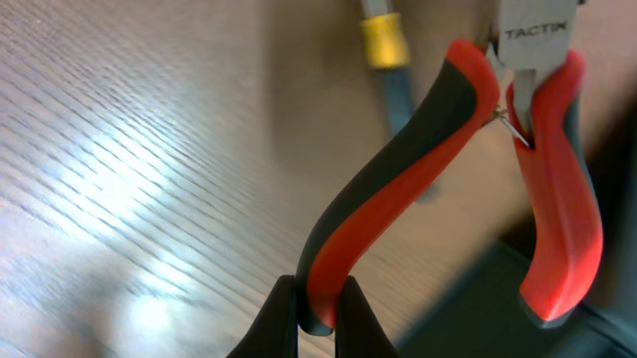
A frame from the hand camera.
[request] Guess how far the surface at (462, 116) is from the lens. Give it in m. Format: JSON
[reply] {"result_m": 0.067}
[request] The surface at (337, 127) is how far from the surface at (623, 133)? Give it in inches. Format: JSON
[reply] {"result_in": 8.2}
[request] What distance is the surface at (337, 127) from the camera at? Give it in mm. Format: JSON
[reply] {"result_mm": 175}
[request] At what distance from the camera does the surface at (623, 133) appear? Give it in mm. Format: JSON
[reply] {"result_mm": 223}
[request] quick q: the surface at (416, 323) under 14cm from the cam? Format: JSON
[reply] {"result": false}
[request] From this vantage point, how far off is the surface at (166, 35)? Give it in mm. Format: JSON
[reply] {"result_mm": 142}
